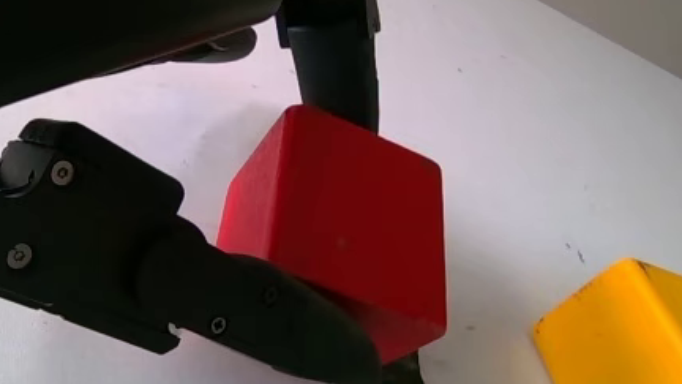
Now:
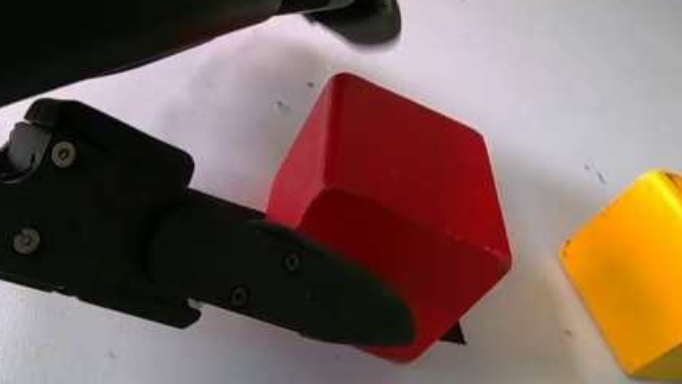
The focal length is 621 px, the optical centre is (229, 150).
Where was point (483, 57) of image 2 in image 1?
[474, 126]
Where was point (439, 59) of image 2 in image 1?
[430, 123]
